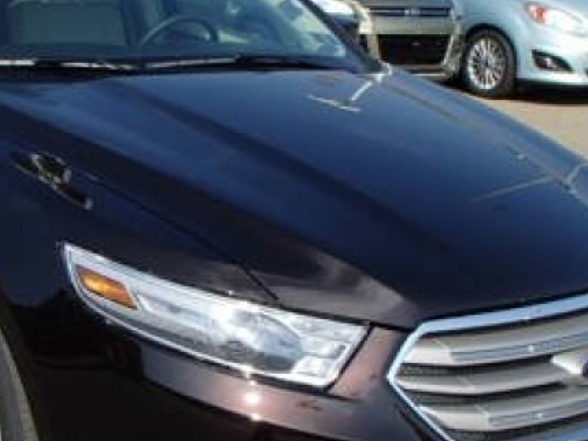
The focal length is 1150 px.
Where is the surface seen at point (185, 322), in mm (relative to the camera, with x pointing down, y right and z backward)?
(202, -214, -2266)

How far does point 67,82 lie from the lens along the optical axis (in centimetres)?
312

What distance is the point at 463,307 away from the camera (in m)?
2.38

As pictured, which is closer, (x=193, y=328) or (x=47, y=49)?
(x=193, y=328)

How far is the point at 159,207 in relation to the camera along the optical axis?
244 centimetres

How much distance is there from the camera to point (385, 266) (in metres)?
2.41

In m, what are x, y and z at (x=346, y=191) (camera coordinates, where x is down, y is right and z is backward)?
(-0.07, 0.12, -2.70)

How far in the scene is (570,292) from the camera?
8.42 ft

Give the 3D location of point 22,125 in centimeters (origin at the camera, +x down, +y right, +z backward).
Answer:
(-23, -66, -274)

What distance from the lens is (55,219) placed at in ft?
8.01

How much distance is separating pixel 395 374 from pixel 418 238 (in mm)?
365

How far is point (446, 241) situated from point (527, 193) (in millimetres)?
466

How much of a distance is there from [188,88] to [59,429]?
123cm

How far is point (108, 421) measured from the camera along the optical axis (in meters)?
2.28

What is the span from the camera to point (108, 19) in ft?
11.8

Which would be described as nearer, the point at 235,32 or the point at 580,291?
the point at 580,291

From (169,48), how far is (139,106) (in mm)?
635

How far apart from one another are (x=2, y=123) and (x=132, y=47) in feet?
2.81

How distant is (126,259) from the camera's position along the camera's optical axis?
91.6 inches

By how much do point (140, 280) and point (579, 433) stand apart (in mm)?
992

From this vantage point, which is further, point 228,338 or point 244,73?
point 244,73
